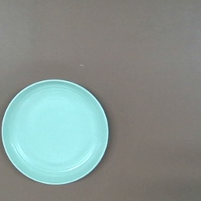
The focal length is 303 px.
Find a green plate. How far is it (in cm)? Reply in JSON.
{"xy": [54, 132], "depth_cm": 58.1}
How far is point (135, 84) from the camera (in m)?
0.572
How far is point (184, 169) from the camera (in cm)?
59.1
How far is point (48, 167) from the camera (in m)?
0.587
